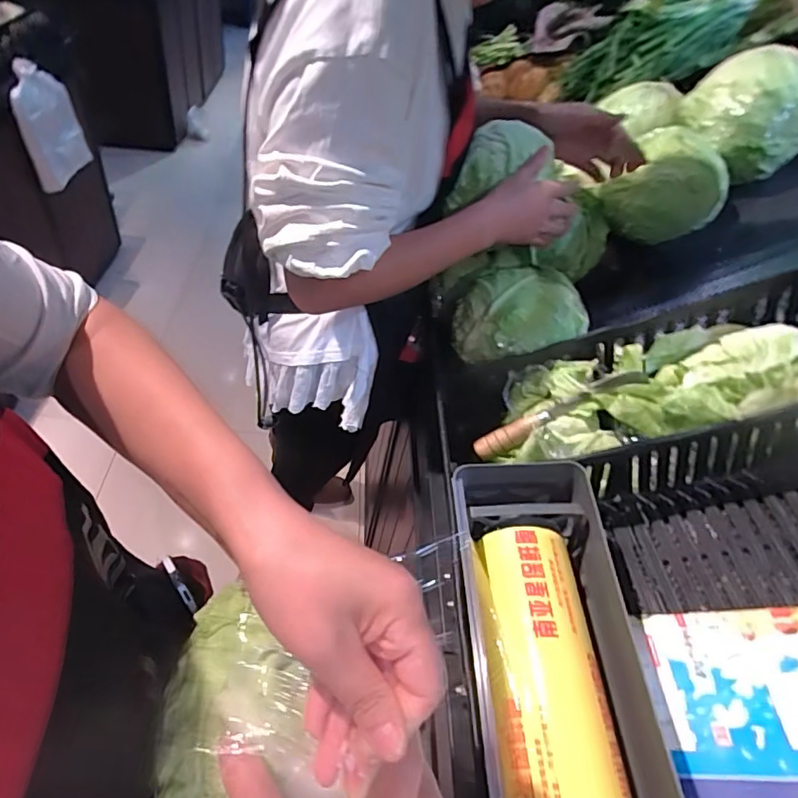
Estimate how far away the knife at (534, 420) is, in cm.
62.4
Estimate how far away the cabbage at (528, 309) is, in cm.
68.2
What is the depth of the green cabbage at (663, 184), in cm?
75.5
